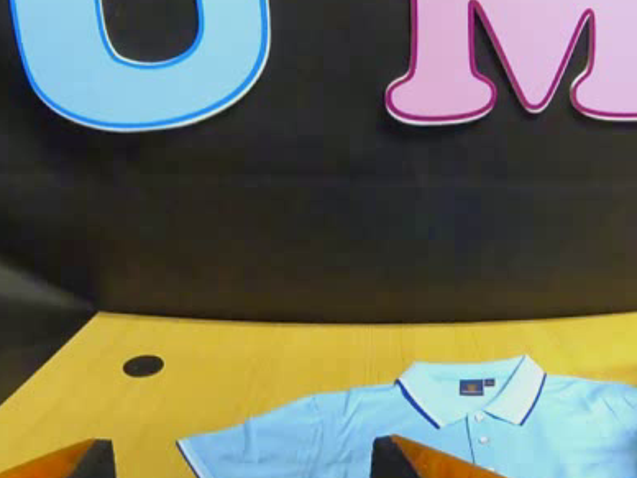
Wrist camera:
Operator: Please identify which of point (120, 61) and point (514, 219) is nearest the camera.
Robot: point (120, 61)
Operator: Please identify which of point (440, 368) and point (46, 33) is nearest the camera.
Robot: point (46, 33)
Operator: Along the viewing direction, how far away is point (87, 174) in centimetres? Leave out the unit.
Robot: 54.7
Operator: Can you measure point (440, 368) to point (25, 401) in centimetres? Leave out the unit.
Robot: 48.7
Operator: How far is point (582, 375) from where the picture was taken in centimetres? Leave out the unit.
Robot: 55.4
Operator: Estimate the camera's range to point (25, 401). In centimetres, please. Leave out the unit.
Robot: 52.8
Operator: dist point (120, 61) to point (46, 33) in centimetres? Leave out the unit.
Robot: 9.3
